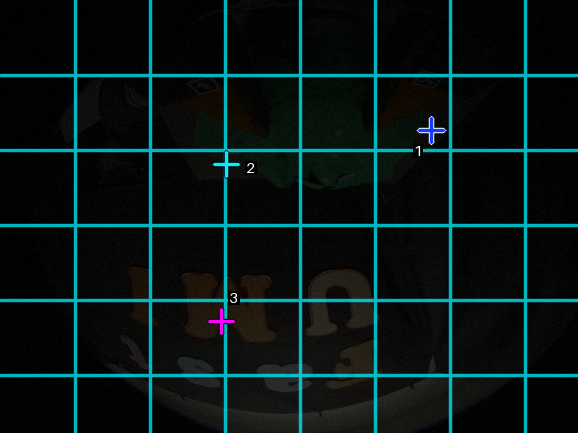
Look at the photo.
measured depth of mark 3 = 67.4 centimeters
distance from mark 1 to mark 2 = 33.2 centimeters
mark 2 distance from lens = 31.2 centimeters
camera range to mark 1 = 20.3 centimeters
